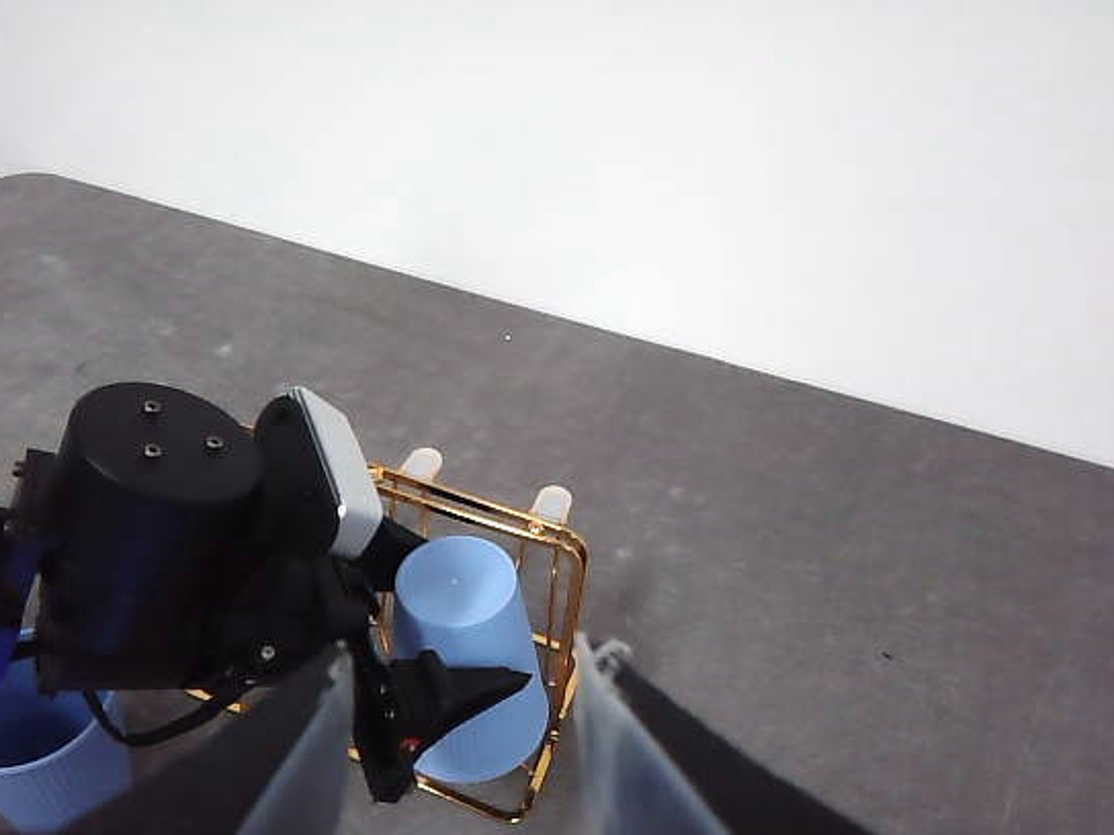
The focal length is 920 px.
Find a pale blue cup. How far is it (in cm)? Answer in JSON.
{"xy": [459, 608], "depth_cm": 31.6}
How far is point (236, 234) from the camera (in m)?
0.952
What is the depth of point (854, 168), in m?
0.697
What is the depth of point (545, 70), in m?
0.744
